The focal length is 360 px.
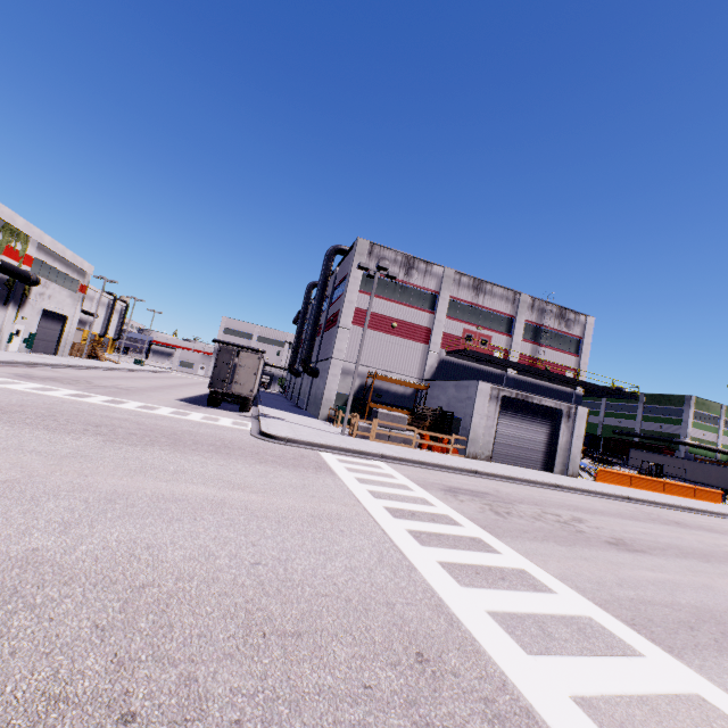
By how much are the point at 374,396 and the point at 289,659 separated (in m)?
26.3

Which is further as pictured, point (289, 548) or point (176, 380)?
point (176, 380)

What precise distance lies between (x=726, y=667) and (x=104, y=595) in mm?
7716

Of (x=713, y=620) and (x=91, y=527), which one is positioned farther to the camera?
(x=713, y=620)

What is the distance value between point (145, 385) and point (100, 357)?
1026 inches

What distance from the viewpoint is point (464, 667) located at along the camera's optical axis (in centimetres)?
374

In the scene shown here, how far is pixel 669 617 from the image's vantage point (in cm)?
605

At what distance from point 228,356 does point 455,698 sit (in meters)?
21.6

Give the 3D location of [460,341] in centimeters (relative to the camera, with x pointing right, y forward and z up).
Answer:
(845, 3200, 195)

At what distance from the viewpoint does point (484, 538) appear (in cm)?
814

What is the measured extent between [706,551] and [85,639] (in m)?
16.5

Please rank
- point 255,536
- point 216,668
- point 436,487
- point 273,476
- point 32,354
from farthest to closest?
point 32,354
point 436,487
point 273,476
point 255,536
point 216,668

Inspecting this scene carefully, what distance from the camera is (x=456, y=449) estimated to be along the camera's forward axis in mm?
22469

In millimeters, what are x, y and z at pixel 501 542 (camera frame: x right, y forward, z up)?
(3071, 8156, -3989)

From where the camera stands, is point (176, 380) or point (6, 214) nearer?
point (6, 214)

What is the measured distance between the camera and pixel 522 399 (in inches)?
947

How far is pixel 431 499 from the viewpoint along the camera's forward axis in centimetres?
1077

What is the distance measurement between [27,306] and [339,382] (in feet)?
98.6

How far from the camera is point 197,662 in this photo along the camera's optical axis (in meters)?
3.08

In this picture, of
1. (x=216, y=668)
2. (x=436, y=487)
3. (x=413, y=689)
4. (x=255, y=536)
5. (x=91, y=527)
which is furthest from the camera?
(x=436, y=487)

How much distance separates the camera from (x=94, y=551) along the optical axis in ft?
14.5

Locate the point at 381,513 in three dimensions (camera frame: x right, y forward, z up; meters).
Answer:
(0.41, 8.38, -3.44)

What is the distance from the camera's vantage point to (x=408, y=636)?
4051mm
